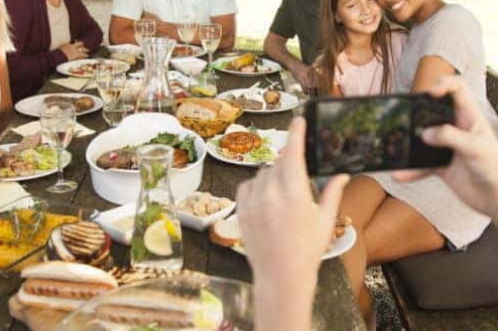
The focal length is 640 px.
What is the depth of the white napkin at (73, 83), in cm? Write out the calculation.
Edges: (50, 81), (95, 86)
Actual size ~ 28.0 cm
Size in the image = sqrt((95 - 50)**2 + (86 - 81)**2) = 45 px
Depth = focal length * actual size / size in the image = 640 * 28.0 / 45 = 398.2 cm
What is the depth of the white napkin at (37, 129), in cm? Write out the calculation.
Edges: (10, 129), (94, 130)
Actual size ~ 37.8 cm
Size in the image = sqrt((94 - 10)**2 + (130 - 129)**2) = 84 px
Depth = focal length * actual size / size in the image = 640 * 37.8 / 84 = 288.0 cm
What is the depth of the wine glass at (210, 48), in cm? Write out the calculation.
Edges: (210, 23), (209, 69)
Actual size ~ 31.1 cm
Size in the image = sqrt((210 - 209)**2 + (69 - 23)**2) = 46 px
Depth = focal length * actual size / size in the image = 640 * 31.1 / 46 = 432.7 cm
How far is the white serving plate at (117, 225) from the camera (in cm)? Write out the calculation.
Edges: (92, 218), (134, 218)
Actual size ~ 12.4 cm
Size in the image = 134 - 92 = 42 px
Depth = focal length * actual size / size in the image = 640 * 12.4 / 42 = 189.0 cm
